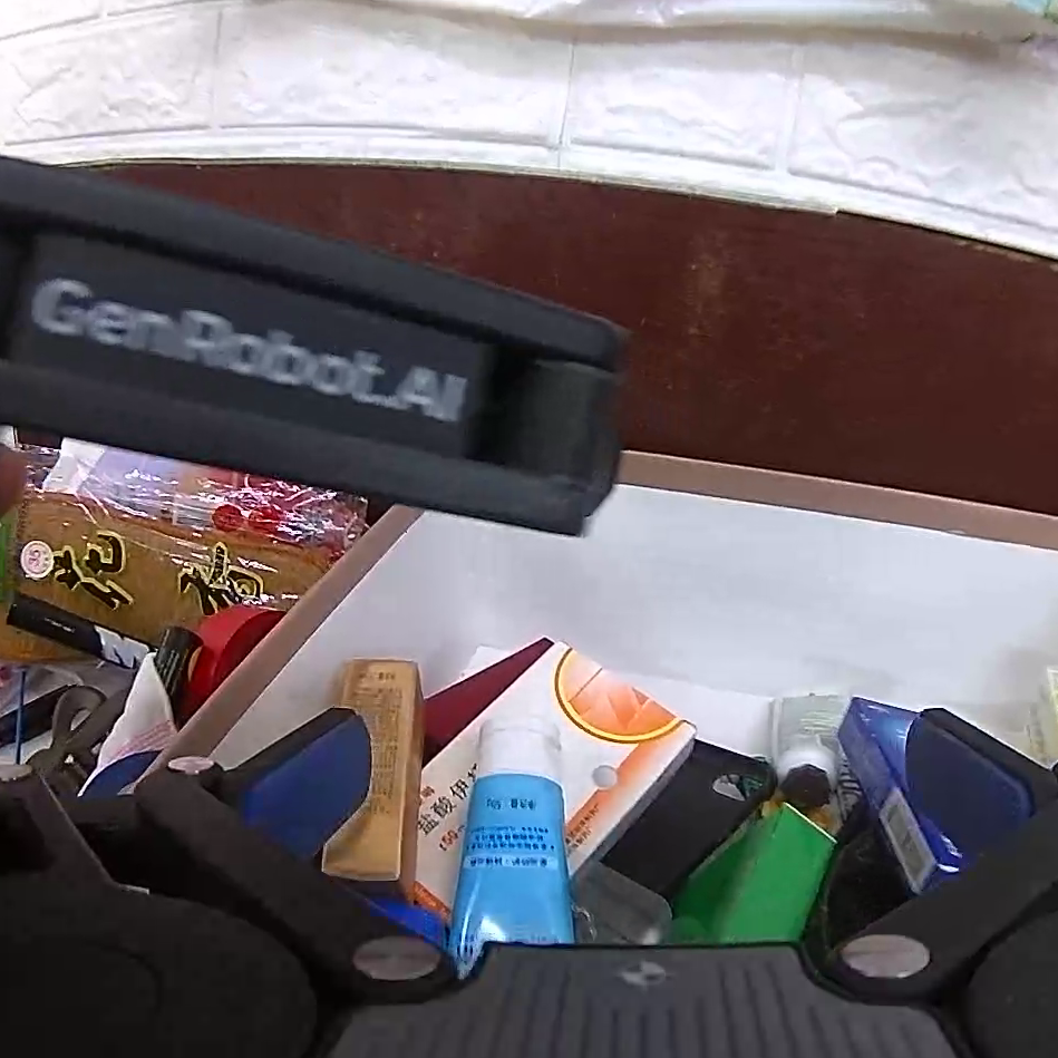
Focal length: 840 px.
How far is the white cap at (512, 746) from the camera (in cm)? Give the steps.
Real span ≈ 2.8 cm
Opposite edges: (480, 744), (560, 749)
Apparent span = √((560 - 480)² + (749 - 744)²) = 80 px
Distance from the camera = focal length × real span / apparent span = 840 × 2.8 / 80 = 29.4 cm
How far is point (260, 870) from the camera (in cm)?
6.6
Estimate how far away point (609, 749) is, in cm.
27.9
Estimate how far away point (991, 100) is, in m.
0.325
